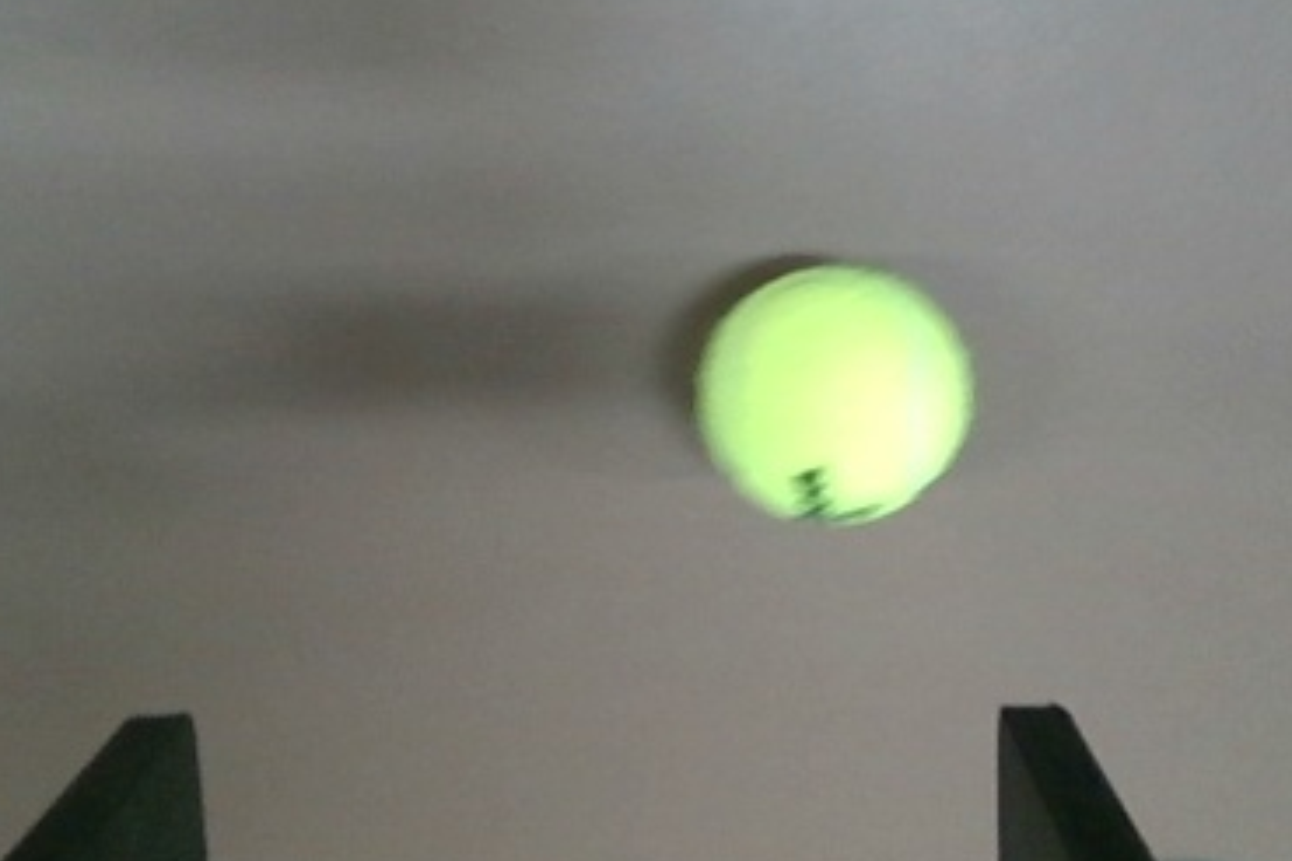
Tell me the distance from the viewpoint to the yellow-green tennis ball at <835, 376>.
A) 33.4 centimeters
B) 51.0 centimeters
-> A) 33.4 centimeters
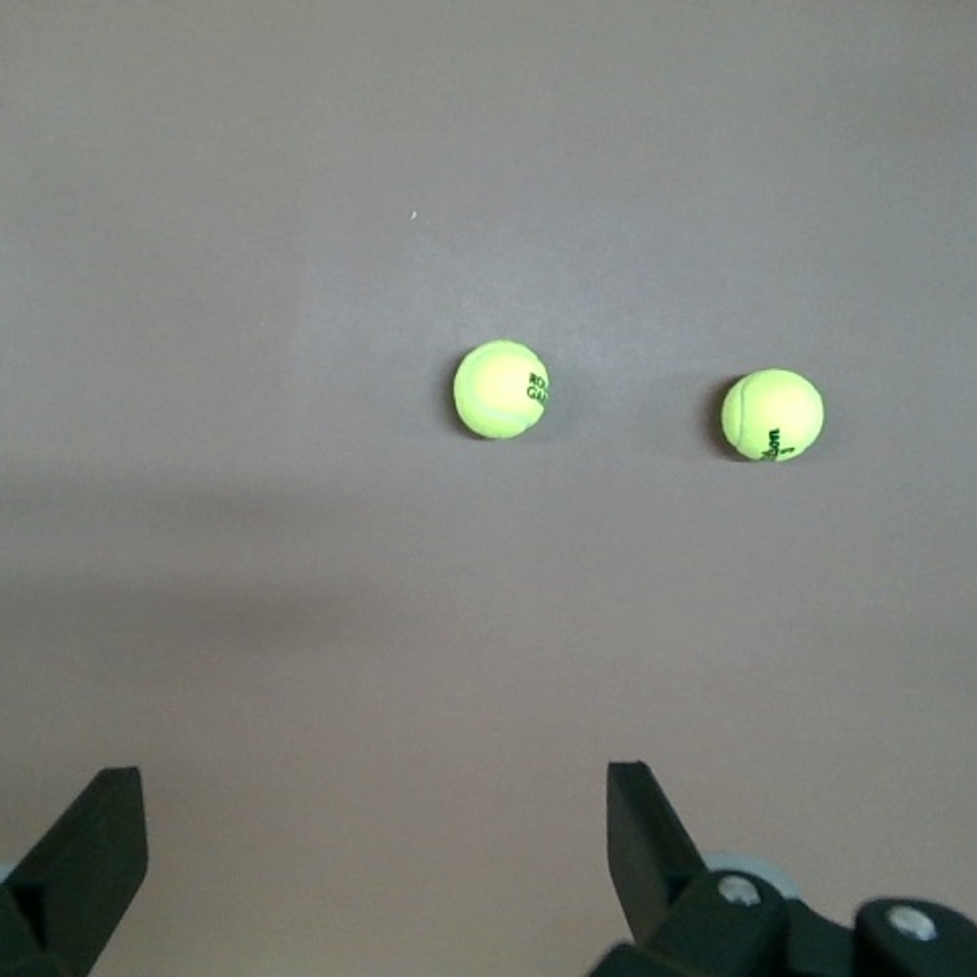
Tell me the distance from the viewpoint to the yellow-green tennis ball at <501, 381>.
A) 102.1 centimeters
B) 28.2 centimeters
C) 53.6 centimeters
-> C) 53.6 centimeters
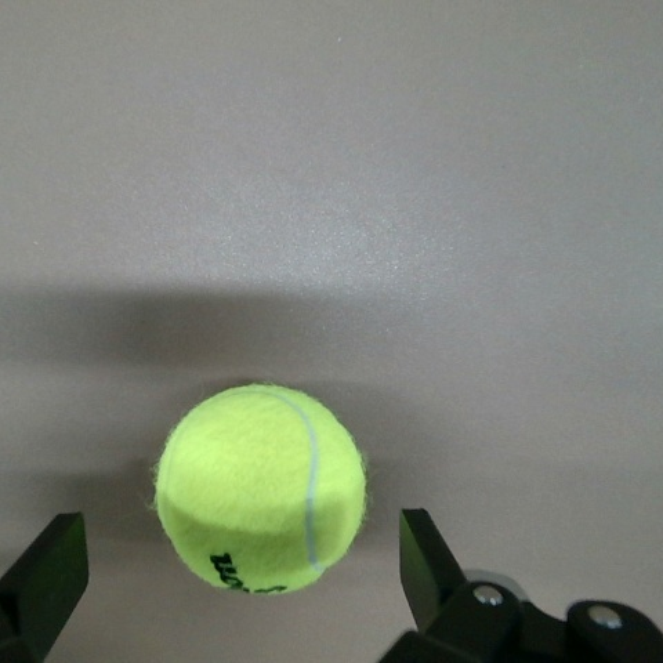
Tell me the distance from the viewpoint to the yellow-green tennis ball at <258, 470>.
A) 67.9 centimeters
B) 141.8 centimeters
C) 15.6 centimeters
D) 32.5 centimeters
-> C) 15.6 centimeters
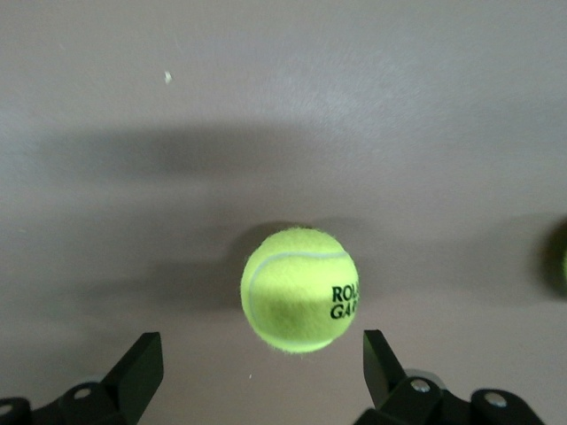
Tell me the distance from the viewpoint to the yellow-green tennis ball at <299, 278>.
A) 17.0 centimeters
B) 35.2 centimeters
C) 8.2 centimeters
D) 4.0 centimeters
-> A) 17.0 centimeters
